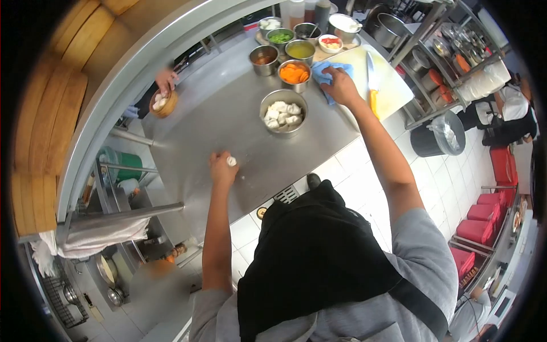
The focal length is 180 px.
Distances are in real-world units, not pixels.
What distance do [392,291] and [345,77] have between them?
0.48 m

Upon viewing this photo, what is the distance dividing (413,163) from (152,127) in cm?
200.3

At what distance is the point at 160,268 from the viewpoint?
0.93m

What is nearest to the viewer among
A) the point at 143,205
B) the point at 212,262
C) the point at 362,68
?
the point at 212,262

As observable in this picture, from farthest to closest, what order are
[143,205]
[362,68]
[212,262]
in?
[143,205] > [362,68] > [212,262]

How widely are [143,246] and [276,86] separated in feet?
4.87

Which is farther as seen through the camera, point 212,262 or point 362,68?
point 362,68

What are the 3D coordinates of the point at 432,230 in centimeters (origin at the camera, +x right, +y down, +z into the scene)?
(25.7, 8.3, 19.2)

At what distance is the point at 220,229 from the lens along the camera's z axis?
17.33 inches

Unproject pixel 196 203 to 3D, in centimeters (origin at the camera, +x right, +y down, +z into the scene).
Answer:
(-32.0, 9.0, 63.4)

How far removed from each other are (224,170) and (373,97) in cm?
61.5

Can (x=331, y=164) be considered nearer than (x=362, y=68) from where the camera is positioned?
No

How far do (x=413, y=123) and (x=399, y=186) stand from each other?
4.585 ft

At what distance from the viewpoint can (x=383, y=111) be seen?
54.6cm

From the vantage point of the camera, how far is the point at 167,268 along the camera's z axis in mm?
932

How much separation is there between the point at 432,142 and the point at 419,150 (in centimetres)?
26.0

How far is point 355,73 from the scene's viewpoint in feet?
1.82

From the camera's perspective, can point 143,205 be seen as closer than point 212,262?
No

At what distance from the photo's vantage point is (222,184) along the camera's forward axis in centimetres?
50.3

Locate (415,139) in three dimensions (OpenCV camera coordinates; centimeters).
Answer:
(136.3, -40.0, 128.6)

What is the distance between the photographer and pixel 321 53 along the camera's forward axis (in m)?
0.59

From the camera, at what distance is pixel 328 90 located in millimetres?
415

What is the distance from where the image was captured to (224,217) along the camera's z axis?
1.557ft
